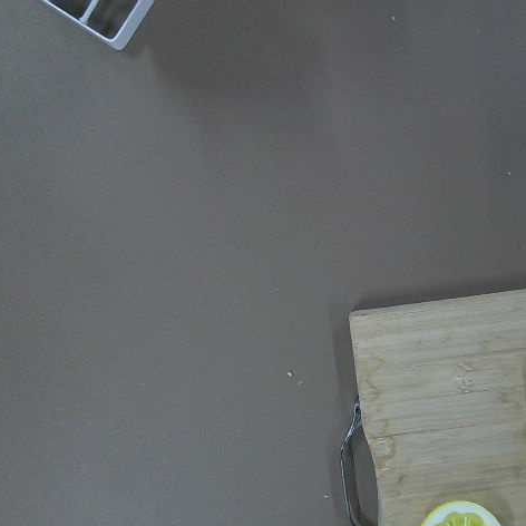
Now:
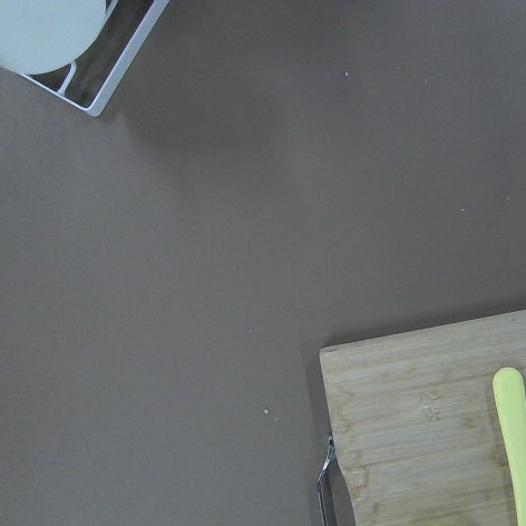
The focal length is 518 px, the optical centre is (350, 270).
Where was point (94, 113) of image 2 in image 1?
[118, 45]
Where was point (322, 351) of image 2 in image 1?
[353, 315]
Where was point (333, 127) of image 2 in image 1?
[376, 75]
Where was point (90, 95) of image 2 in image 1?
[115, 25]
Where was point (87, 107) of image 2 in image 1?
[111, 38]
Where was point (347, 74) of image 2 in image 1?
[394, 16]
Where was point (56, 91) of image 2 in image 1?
[77, 19]
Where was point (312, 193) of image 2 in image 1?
[350, 145]
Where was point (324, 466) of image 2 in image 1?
[349, 433]
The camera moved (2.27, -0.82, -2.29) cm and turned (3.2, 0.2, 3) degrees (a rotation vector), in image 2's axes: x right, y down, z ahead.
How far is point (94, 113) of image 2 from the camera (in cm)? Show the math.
Match in image 1: (118, 45)
Lens distortion: small
With the camera's turn undone = (118, 45) rotated by (-3.2, -0.2, -3) degrees = (110, 90)
Parallax in y = 90 - 113 = -23 px
Pixels from centre = 90 - 270 = -180 px
Depth = (focal length · move down - pixels from centre · move ahead) / parallax = (518 · (-0.82) - (-180) · (-2.29)) / (-23) = (-424.76 - 412.2) / (-23) = -836.96 / (-23) = 36.4 cm
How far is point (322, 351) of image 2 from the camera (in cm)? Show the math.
Match in image 1: (353, 315)
Lens distortion: small
With the camera's turn undone = (353, 315) rotated by (-3.2, -0.2, -3) degrees = (354, 344)
Parallax in x = 354 - 322 = 32 px
Pixels from centre = 354 - 350 = 4 px
Depth = (focal length · move right - pixels from centre · move ahead) / parallax = (518 · 2.27 - 4 · (-2.29)) / 32 = (1175.86 - (-9.16)) / 32 = 1185.02 / 32 = 37.0 cm
